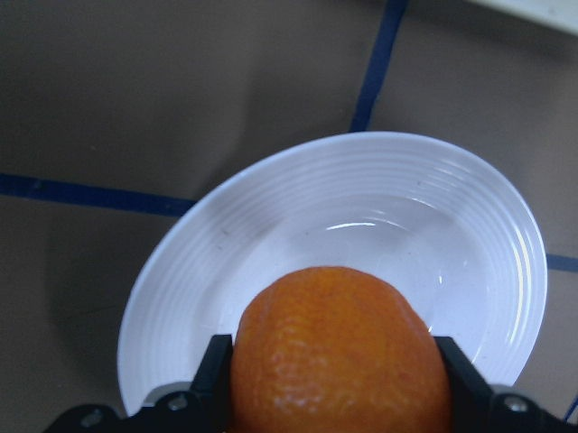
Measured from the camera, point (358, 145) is 0.175 metres away.
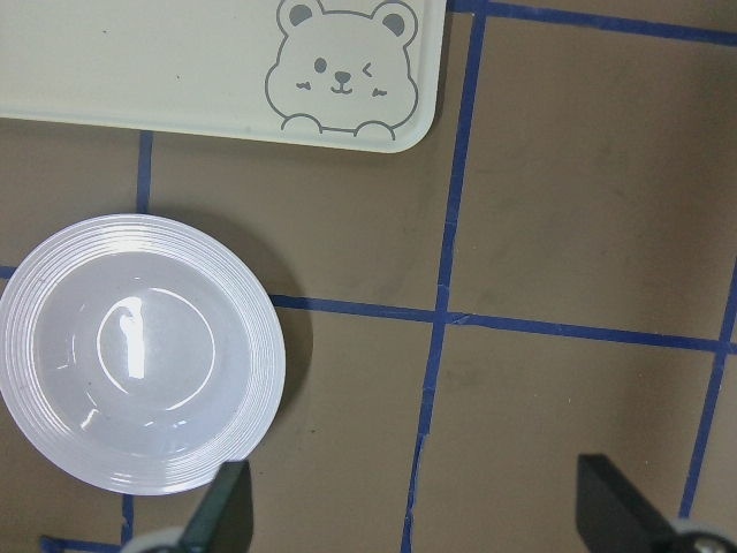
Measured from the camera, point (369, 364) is 0.444 metres away.
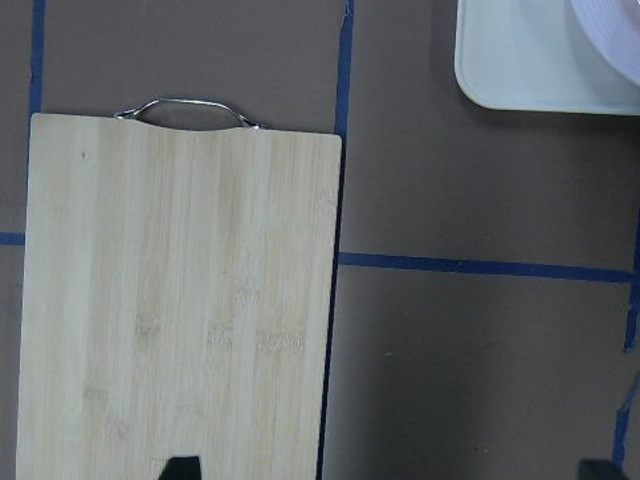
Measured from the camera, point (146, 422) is 0.485 metres away.
